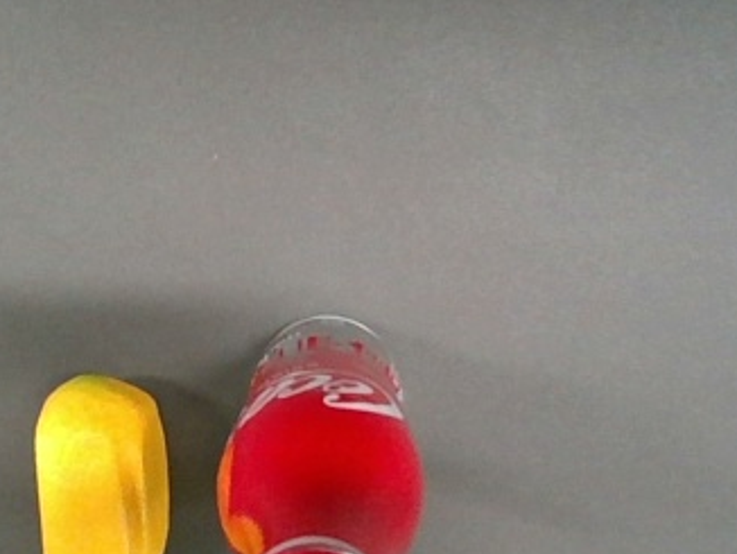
For pixel (717, 157) versus pixel (68, 498), the deeper object is pixel (717, 157).
The distance from the camera to pixel (548, 220) is 0.313 m.
The Euclidean distance from pixel (202, 451) to pixel (68, 498) measures 0.058 m.
distance from pixel (665, 514) to pixel (548, 220) is roughly 0.121 m
